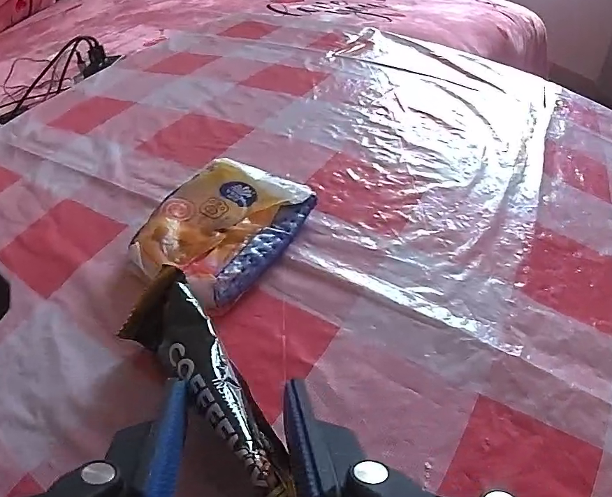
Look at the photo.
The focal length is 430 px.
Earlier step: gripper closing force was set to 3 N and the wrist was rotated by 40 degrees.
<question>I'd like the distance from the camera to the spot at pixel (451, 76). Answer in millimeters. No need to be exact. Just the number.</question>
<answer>347</answer>
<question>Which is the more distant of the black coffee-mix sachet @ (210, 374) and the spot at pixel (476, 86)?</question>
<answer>spot at pixel (476, 86)</answer>
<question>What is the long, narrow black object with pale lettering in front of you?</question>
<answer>A coffee sachet</answer>
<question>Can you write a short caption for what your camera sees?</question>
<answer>A robot gripper reaches toward two packets on a red and white checked tablecloth.</answer>
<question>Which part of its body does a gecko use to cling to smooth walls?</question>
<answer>A gecko clings to smooth walls with the tiny hair-like structures on its toe pads.</answer>
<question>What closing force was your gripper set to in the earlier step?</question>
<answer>3 N</answer>
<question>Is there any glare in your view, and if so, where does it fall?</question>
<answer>Yes, there is strong glare on the shiny plastic covering toward the upper right.</answer>
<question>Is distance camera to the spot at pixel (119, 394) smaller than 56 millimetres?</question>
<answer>Nope.</answer>
